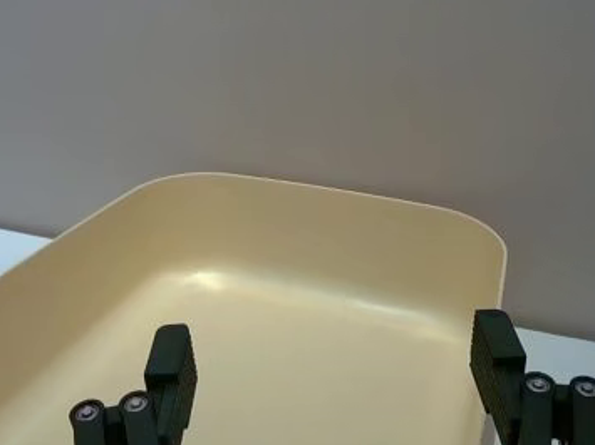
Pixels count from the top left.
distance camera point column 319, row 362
Maybe 412 mm.
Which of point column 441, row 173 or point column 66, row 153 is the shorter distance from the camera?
That would be point column 441, row 173.
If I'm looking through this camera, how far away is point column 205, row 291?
Around 475 mm.
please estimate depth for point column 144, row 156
Approximately 489 mm.
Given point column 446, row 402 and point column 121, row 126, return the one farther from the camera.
That would be point column 121, row 126.
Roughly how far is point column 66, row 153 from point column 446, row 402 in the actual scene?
It's about 334 mm.
